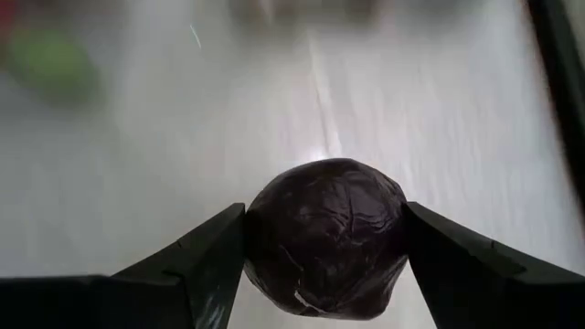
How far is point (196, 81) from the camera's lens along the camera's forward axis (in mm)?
249

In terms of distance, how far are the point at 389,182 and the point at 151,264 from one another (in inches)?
3.18

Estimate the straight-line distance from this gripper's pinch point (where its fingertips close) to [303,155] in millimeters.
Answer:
135

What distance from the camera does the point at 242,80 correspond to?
0.822 feet

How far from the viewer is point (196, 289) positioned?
63 millimetres

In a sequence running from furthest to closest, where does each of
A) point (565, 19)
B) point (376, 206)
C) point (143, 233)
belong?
point (565, 19) → point (143, 233) → point (376, 206)

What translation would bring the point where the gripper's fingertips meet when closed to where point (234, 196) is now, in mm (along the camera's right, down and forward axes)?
(-57, 5, 123)

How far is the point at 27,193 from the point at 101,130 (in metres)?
0.071

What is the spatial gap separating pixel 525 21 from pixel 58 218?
0.435 m

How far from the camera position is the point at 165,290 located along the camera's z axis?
52 mm

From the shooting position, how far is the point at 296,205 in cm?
9.5

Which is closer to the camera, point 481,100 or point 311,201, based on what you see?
point 311,201

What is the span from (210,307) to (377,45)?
0.257m

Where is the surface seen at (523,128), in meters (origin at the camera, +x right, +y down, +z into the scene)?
(0.199, -0.033, 0.254)

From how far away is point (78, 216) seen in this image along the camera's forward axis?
8.80 inches

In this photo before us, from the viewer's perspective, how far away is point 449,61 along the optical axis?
26.3 cm

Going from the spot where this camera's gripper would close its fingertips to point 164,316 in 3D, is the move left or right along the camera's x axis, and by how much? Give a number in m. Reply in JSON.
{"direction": "left", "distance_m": 0.033}

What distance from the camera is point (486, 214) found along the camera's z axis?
0.239 m

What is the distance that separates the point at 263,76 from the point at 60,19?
0.596 feet

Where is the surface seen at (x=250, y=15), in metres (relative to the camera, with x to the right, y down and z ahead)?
(-0.038, -0.134, 0.263)

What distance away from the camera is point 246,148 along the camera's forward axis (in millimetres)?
240

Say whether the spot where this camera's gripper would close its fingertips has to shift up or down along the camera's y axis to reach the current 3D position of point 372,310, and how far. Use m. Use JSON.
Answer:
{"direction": "down", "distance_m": 0.030}

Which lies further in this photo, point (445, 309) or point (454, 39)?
point (454, 39)

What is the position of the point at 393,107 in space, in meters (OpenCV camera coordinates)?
(0.085, -0.050, 0.253)

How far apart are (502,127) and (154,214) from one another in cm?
29.7

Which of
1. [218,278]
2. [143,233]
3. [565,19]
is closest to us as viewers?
[218,278]

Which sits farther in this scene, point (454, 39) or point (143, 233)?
point (454, 39)
